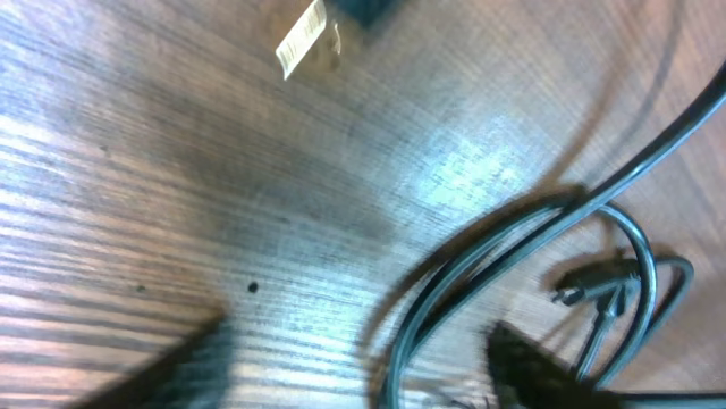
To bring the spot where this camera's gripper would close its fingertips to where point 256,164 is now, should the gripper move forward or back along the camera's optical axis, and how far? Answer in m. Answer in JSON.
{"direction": "back", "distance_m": 0.017}

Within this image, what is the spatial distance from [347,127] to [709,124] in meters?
0.149

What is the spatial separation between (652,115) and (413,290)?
0.101m

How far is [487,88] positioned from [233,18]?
61mm

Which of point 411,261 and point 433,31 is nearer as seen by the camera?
point 433,31

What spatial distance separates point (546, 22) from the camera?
8.9 centimetres

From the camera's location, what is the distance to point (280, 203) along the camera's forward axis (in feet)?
0.278

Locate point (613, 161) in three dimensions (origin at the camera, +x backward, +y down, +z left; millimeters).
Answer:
(-128, -15, -87)

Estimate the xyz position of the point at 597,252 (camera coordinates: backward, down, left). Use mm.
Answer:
(-155, 20, -99)

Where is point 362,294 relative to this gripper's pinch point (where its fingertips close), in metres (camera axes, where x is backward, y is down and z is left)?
(-0.015, -0.007, -0.001)

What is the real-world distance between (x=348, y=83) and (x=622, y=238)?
145 millimetres

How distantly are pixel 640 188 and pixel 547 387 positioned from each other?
0.386ft

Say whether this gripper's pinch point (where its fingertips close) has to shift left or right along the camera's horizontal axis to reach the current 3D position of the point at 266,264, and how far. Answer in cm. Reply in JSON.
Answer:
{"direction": "left", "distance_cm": 2.3}

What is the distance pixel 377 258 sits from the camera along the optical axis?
0.346 ft

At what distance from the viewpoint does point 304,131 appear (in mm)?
79

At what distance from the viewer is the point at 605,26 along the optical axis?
97 millimetres

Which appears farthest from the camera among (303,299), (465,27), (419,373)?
(419,373)

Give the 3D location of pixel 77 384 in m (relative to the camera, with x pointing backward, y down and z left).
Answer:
(-0.087, 0.043, 0.068)

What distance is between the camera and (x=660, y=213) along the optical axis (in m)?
0.160

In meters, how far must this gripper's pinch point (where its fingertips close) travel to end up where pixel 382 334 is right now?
0.031

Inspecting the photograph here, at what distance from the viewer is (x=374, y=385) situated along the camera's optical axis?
0.450 feet

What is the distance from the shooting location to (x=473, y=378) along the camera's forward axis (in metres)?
0.167

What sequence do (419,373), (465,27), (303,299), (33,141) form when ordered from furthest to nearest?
(419,373) > (303,299) > (465,27) > (33,141)

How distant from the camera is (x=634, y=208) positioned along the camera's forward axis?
0.149 meters

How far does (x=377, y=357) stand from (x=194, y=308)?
6.7 cm

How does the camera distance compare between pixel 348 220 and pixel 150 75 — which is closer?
pixel 150 75

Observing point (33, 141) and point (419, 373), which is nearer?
point (33, 141)
